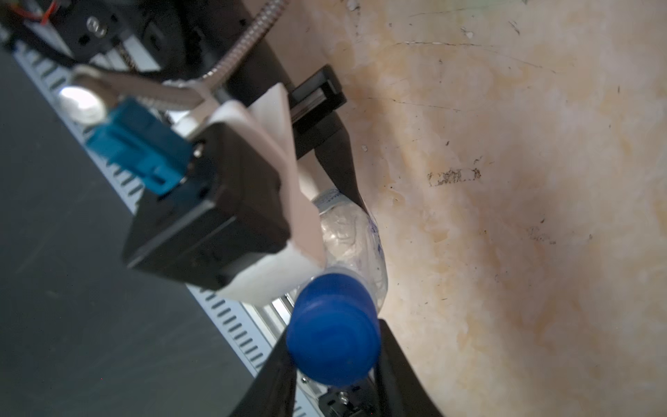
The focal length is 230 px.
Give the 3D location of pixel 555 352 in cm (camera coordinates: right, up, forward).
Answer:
(28.4, -17.9, 30.2)

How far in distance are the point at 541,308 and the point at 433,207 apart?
18.9cm

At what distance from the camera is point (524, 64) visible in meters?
0.236

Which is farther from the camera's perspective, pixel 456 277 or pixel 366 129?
pixel 456 277

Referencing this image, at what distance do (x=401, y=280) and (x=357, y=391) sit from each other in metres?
0.151

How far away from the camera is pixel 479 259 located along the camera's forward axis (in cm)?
27.2

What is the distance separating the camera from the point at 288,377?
0.247 feet

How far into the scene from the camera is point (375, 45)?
0.225m

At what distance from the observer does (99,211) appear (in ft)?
0.792

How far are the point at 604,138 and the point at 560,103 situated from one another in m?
0.066

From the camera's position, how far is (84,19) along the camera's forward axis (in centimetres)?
20.1

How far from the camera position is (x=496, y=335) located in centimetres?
29.3

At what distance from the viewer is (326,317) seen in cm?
7.1

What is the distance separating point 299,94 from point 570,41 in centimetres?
29.7

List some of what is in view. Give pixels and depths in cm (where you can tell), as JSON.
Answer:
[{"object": "blue cap", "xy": [334, 332], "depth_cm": 7.2}, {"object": "clear bottle", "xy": [348, 231]}]

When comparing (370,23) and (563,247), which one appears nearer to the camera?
(370,23)

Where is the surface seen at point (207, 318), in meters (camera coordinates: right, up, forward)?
(-0.148, -0.122, 0.269)

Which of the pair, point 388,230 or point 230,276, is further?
point 388,230
